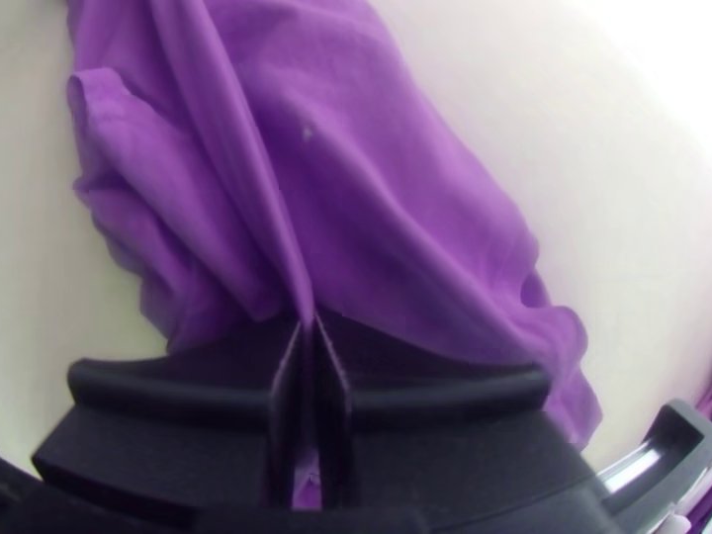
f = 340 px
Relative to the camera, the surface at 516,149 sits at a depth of 147 mm.
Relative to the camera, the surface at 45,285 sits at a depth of 145 mm.
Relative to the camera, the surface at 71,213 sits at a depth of 144 mm.
